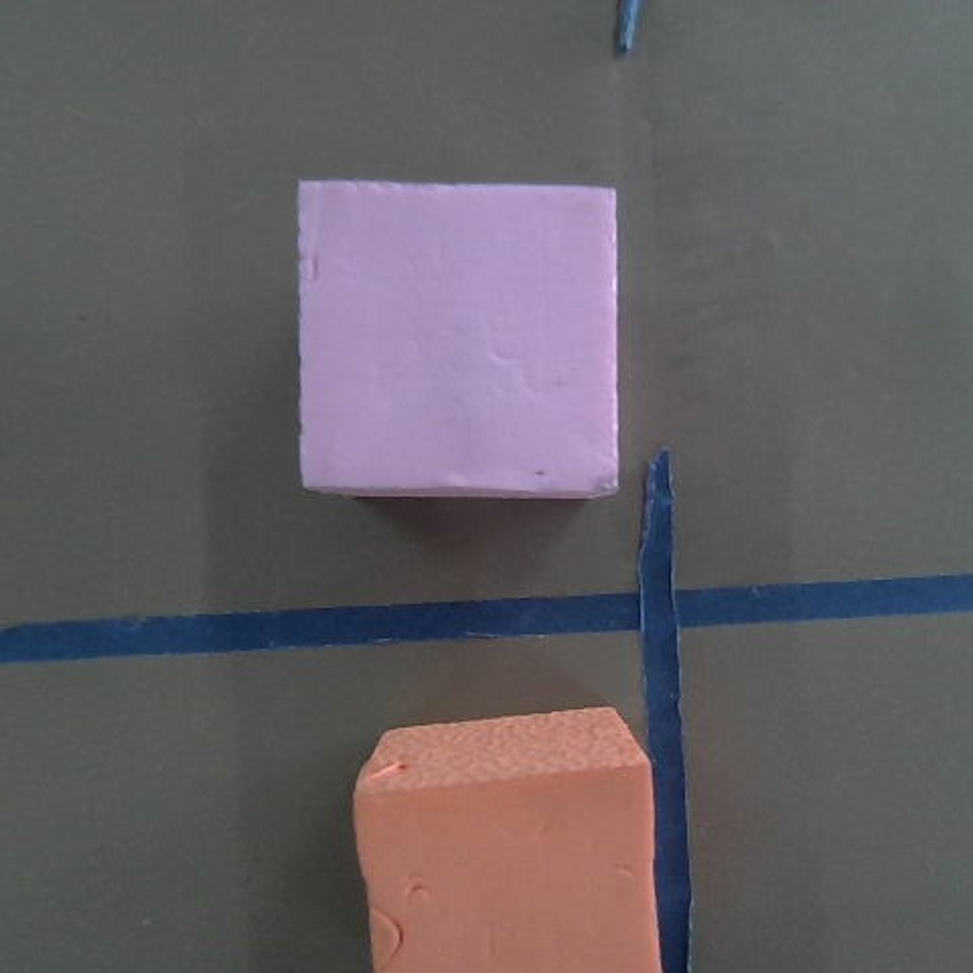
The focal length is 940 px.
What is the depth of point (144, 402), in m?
0.254
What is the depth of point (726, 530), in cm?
26.2
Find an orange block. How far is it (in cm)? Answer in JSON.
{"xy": [507, 850], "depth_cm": 19.4}
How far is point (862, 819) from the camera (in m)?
0.259
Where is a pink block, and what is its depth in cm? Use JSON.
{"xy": [457, 333], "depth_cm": 20.0}
